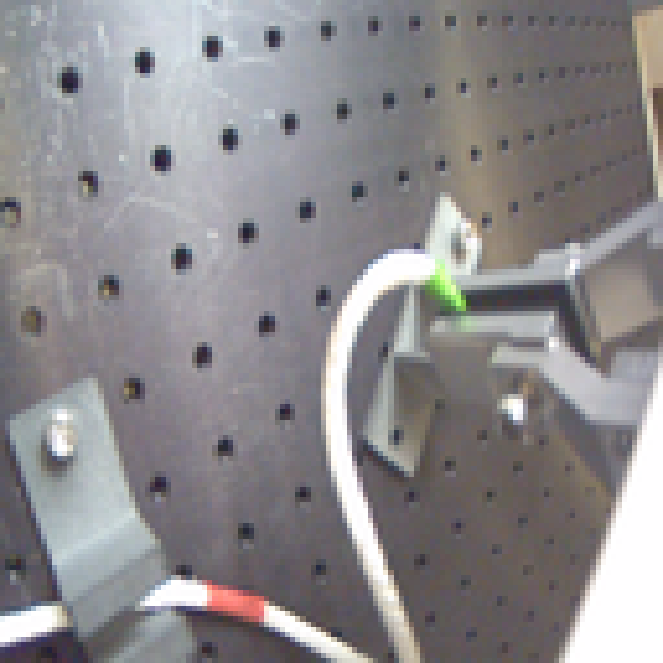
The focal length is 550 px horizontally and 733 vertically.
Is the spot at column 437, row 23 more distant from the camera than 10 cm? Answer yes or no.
Yes.
